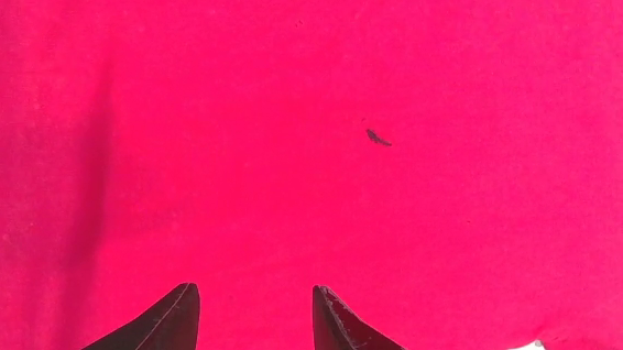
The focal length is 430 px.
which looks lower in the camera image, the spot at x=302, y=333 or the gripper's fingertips the spot at x=302, y=333
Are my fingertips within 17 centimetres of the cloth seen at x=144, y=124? yes
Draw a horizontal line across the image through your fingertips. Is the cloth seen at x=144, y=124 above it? yes
